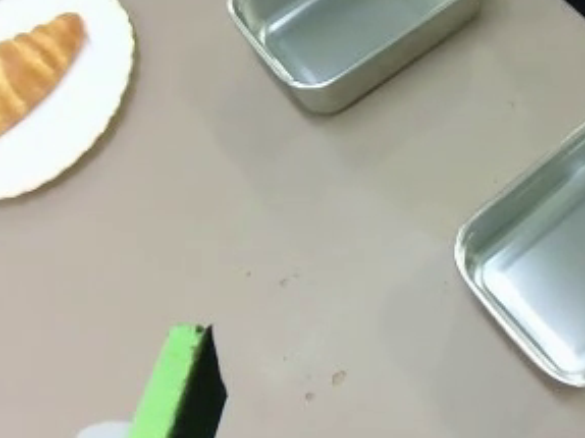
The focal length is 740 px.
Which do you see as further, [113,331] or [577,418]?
[113,331]

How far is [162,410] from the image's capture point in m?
0.121

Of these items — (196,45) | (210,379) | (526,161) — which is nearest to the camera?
(210,379)

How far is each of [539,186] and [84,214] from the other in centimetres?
34.6

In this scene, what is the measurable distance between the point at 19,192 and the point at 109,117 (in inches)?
3.82

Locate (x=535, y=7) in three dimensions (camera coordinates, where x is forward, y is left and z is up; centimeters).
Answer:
(54.5, -19.2, 16.7)

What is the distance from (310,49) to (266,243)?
16.3cm

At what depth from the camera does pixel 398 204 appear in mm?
515

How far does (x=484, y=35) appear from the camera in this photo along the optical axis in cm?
54.7

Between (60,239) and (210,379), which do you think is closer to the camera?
(210,379)

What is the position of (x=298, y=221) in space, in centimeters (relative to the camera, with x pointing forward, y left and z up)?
(52.8, -0.4, -0.2)

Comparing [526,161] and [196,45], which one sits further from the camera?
[196,45]

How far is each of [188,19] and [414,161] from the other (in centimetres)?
24.4

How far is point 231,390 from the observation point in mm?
495

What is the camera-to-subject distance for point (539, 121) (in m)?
0.510

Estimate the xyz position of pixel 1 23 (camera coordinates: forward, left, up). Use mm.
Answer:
(663, 288, 182)

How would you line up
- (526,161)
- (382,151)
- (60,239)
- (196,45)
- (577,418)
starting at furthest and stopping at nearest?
(196,45)
(60,239)
(382,151)
(526,161)
(577,418)

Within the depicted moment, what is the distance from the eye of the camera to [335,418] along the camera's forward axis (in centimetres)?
47.2

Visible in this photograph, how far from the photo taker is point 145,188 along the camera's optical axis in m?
0.568

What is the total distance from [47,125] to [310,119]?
0.750ft

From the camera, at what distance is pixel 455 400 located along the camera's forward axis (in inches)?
17.98

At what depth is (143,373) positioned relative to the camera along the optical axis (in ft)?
1.686

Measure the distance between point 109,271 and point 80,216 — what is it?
0.182 ft
